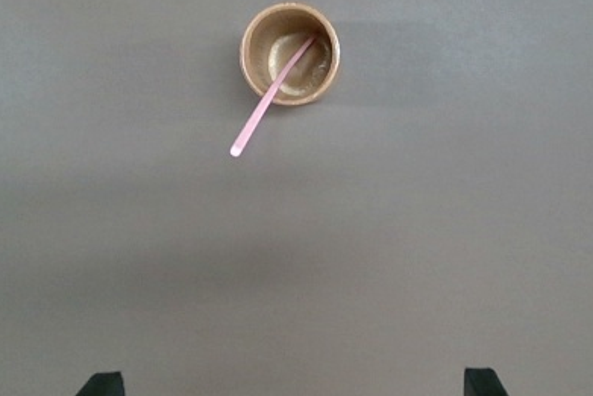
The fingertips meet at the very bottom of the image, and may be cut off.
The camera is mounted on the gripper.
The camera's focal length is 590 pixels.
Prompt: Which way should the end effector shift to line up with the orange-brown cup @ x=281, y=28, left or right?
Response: Looks like left.

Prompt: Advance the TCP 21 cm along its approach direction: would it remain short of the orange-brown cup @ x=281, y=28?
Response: yes

